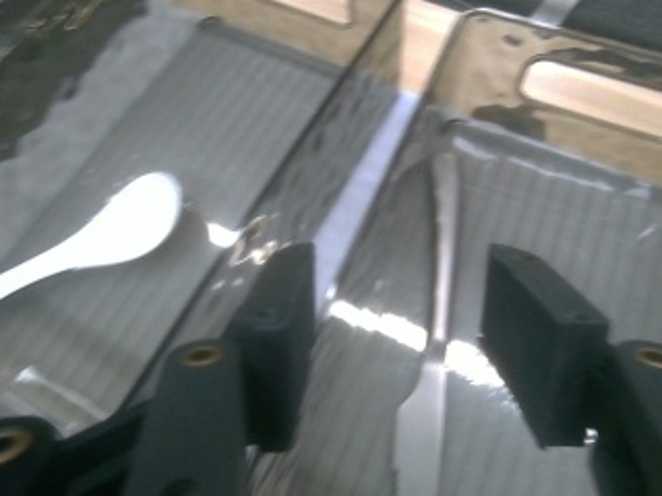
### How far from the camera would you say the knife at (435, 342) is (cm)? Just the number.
21.5

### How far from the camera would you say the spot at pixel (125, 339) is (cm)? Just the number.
23.5

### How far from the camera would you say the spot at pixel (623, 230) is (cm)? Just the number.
22.9

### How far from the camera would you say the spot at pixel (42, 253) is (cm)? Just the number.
25.9

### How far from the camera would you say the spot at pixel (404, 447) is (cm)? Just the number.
19.9

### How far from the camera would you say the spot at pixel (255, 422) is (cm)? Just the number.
7.4

